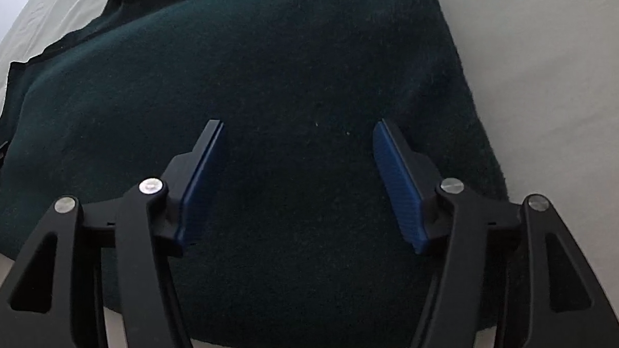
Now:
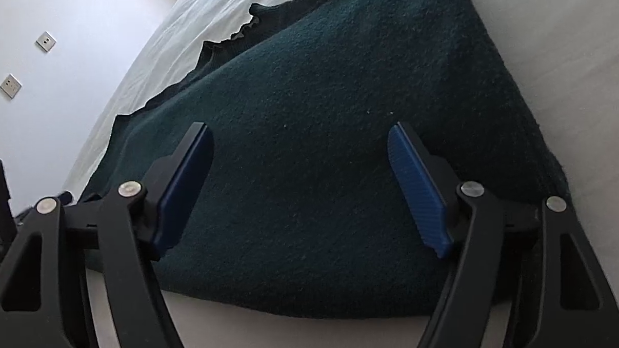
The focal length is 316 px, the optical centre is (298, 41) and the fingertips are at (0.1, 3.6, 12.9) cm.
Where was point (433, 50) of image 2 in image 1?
[403, 76]
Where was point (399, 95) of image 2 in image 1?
[359, 117]
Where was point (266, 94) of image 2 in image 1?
[189, 76]
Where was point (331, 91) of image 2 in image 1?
[270, 88]
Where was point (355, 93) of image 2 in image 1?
[301, 98]
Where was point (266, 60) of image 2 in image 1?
[190, 30]
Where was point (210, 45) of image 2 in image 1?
out of view
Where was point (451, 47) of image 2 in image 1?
[426, 80]
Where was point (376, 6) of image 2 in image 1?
out of view
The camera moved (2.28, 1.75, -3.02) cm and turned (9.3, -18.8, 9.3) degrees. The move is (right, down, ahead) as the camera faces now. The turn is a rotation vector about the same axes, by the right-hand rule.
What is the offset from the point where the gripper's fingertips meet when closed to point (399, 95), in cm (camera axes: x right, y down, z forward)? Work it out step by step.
In image 1: (359, 117)
Lens distortion: small
With the camera's turn undone = (359, 117) rotated by (-9.3, 18.8, -9.3) degrees = (505, 167)
Disparity in x = 505 - 399 = 106 px
Pixels from centre = 505 - 298 = 207 px
Depth = (focal length · move right - pixels from centre · move ahead) / disparity = (316 · 2.28 - 207 · (-3.02)) / 106 = (720.48 - (-625.14)) / 106 = 1345.62 / 106 = 12.7 cm
Right of the camera ≈ 4.2 cm
Down from the camera ≈ 2.3 cm
Offset = (right, down, depth) - fingertips = (4.2, 2.3, 12.7) - (0.1, 3.6, 12.9) = (4.1, -1.3, -0.2) cm
If I closed now, would that point be between the fingertips? maybe
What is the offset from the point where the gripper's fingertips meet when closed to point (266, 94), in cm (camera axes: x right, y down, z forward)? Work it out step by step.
In image 1: (189, 76)
Lens distortion: too large to triangulate
Depth by eye ≈ 19.8 cm
Right of the camera = (x - centre x) · depth / focal length = (266 - 298) · 19.8 / 316 = -2.0 cm
Down from the camera = (y - centre y) · depth / focal length = (94 - 41) · 19.8 / 316 = 3.3 cm
Offset = (right, down, depth) - fingertips = (-2.0, 3.3, 19.8) - (0.1, 3.6, 12.9) = (-2.1, -0.3, 6.9) cm
If I closed now, would that point be between the fingertips? no
